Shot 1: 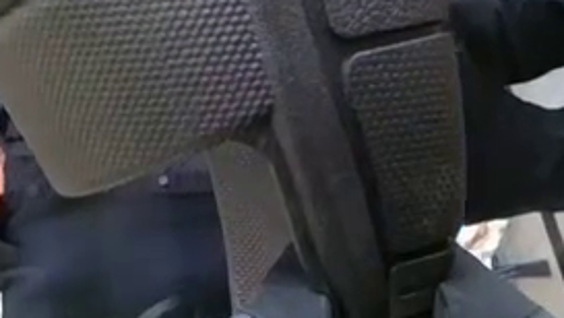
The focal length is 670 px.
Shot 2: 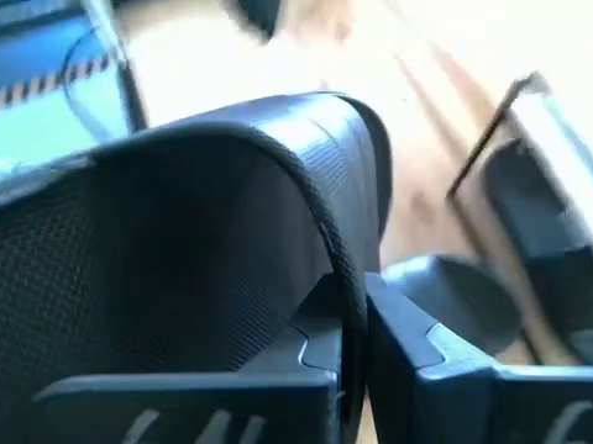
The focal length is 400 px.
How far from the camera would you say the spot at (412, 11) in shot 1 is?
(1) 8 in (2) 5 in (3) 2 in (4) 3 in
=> (4) 3 in
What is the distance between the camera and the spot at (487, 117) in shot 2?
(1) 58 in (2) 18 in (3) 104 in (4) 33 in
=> (2) 18 in
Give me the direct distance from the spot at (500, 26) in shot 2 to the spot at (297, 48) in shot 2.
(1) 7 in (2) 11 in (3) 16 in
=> (2) 11 in
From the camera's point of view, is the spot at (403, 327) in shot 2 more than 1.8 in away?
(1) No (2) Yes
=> (2) Yes
